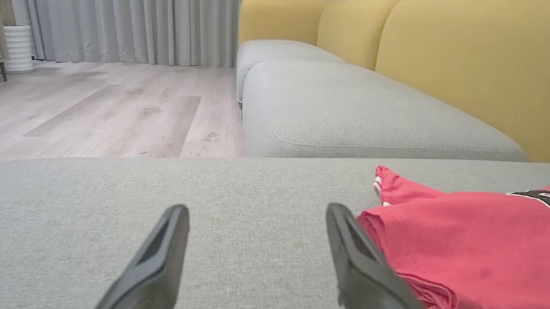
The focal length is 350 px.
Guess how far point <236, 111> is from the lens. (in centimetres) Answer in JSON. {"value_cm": 212.8}
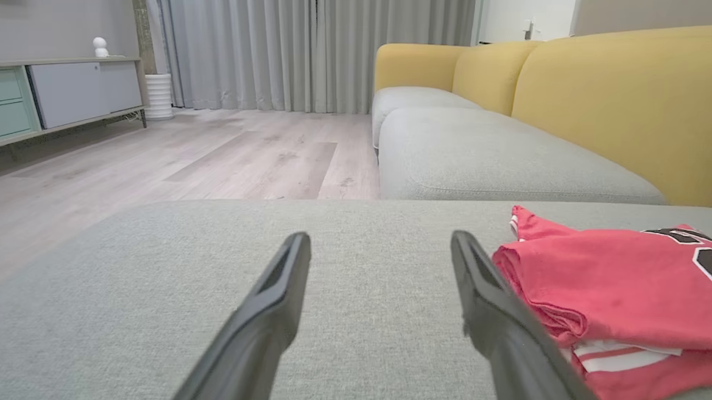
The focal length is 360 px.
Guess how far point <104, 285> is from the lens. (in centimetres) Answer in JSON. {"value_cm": 30.9}
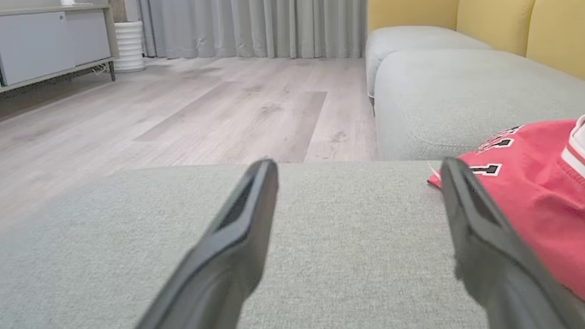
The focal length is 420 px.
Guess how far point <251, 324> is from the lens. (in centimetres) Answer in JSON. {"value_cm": 26.8}
